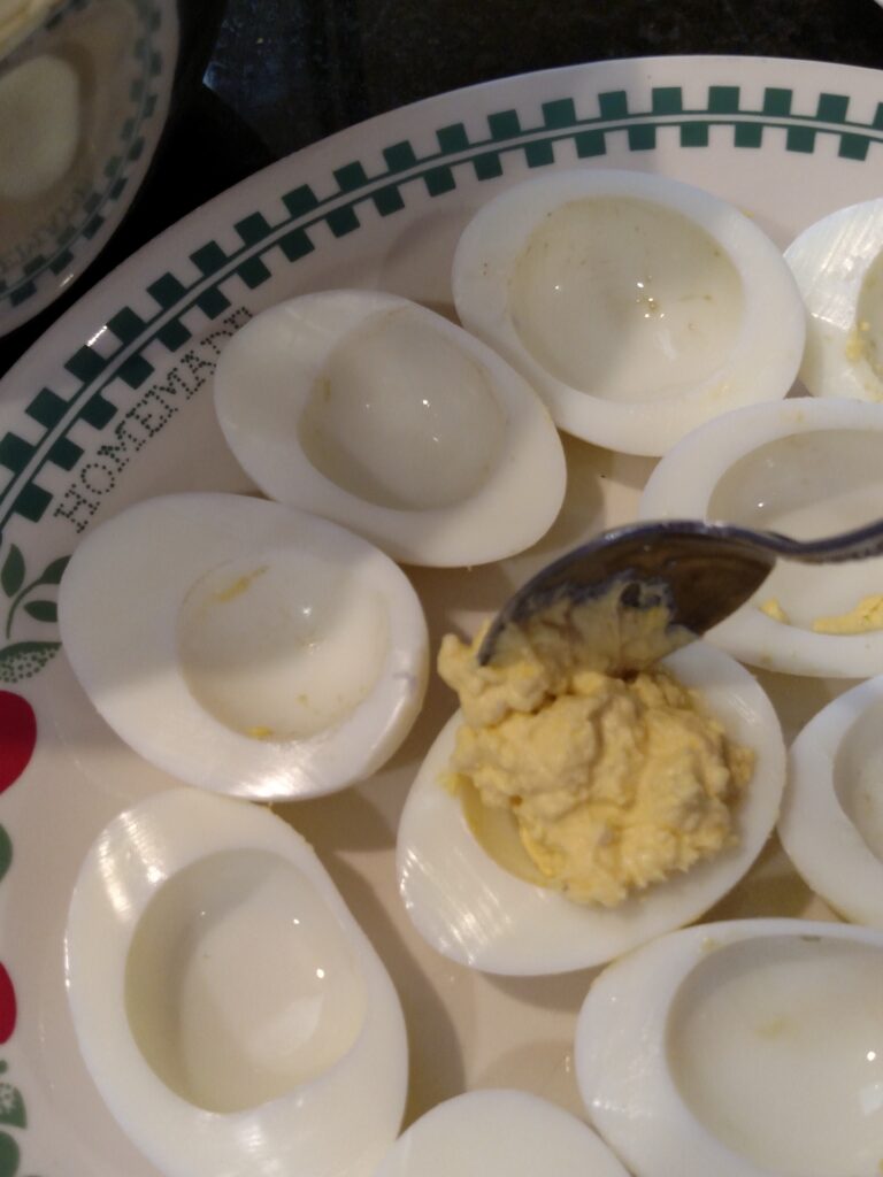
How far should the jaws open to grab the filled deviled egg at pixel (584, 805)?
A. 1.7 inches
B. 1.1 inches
A
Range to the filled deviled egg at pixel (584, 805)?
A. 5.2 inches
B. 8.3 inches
B
